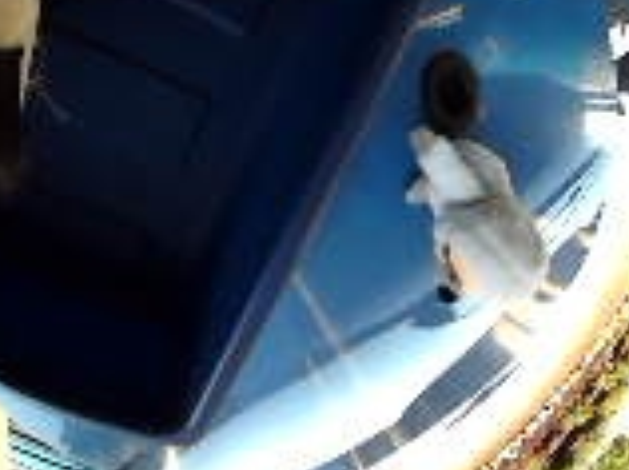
Tell me the distance from the viewpoint to the spot at pixel (304,348).
A: 26.6cm B: 48.3cm
A
what depth is the spot at pixel (563,97) at
A: 14.9cm B: 3.5cm C: 7.2cm D: 30.9cm
D
Tell me if the spot at pixel (157,201) is farther away than the spot at pixel (312,221).
A: Yes B: No
A
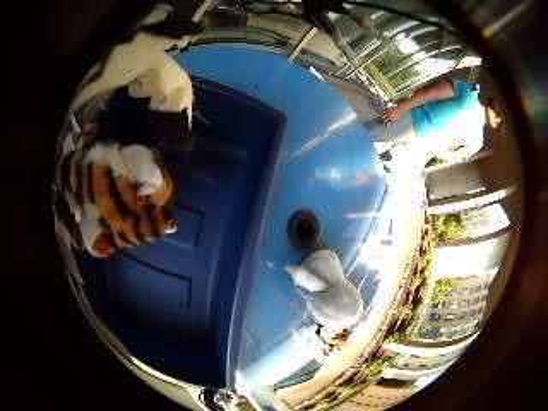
Tell me the distance from the viewpoint to the spot at pixel (297,134).
A: 27.0cm B: 13.1cm
A
what depth is the spot at pixel (310,149) at
A: 3.0cm B: 13.3cm C: 6.3cm D: 28.1cm
D
Tell me if the spot at pixel (194,190) is farther away than the spot at pixel (295,131).
A: Yes B: No
B
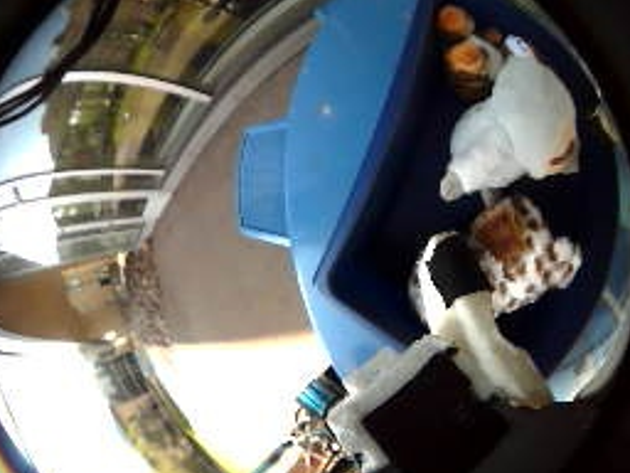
Tell me the distance from the viewpoint to the spot at pixel (141,185).
A: 276.0cm B: 460.1cm C: 165.6cm D: 99.3cm
C
what depth is the spot at pixel (340,232) at
A: 14.0cm B: 26.3cm
A
Tell me if the spot at pixel (299,331) is farther away than the spot at pixel (311,139).
A: Yes B: No
A
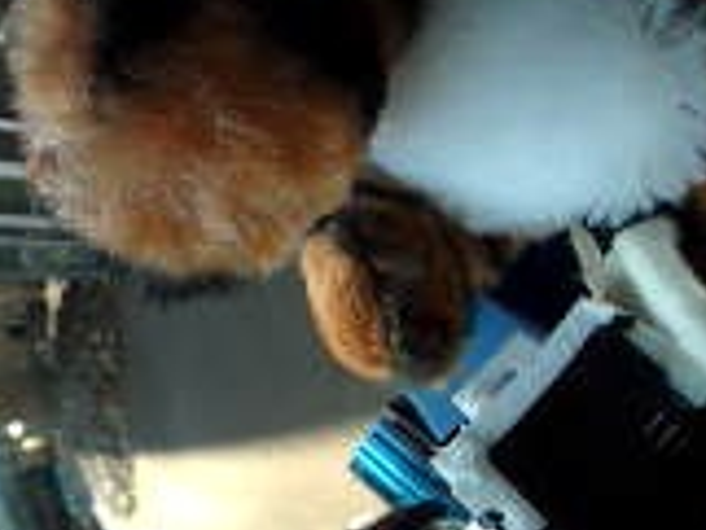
Tell me the distance from the viewpoint to the spot at pixel (146,339).
A: 284.3cm B: 162.3cm C: 92.6cm D: 52.9cm
A
what depth is the spot at pixel (146,361) at
A: 155.6cm B: 84.1cm C: 287.9cm
C
Tell me if the spot at pixel (238,326) is farther away than the spot at pixel (322,396).
A: Yes B: No
A
